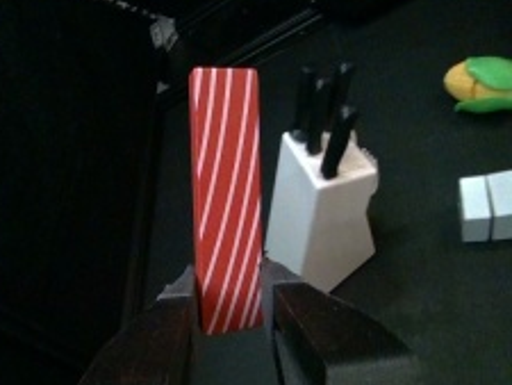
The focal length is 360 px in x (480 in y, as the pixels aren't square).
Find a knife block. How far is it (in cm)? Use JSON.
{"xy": [319, 228], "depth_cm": 34.8}
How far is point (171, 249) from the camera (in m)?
0.579
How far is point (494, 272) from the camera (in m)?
0.345
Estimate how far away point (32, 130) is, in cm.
48.2
